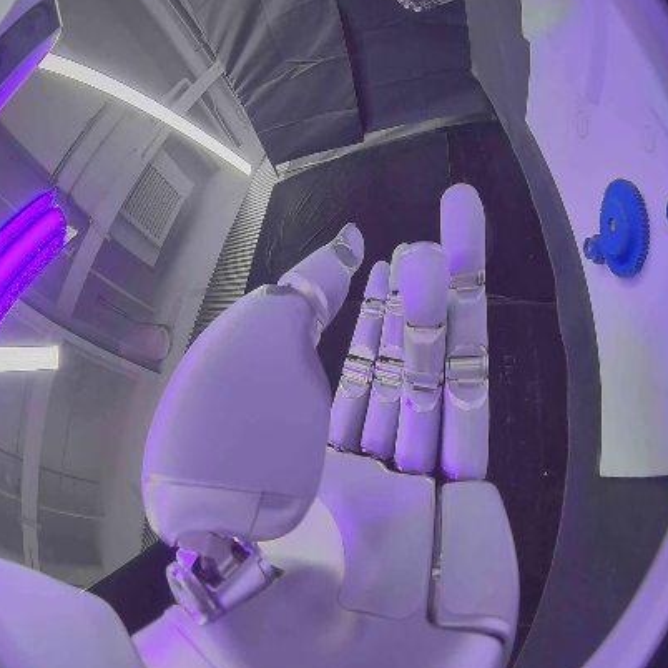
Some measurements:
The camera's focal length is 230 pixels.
Operator: Please report the distance between the lens and pixel (x=175, y=208). (in cm) Digits only.
Robot: 151
Operator: Please report the distance between the lens and pixel (x=181, y=181). (in cm) Digits only.
Robot: 152
Operator: Please report the distance between the lens and pixel (x=497, y=158). (in cm) Digits only.
Robot: 70
Operator: Please report the distance between the lens and pixel (x=191, y=216). (in cm) Digits only.
Robot: 159
Operator: Please report the distance between the lens and pixel (x=152, y=265). (in cm) Digits only.
Robot: 141
Operator: Please report the distance between the lens and pixel (x=311, y=241). (in cm) Digits only.
Robot: 101
Operator: Estimate the camera's range to pixel (x=422, y=215). (in cm) Digits only.
Robot: 79
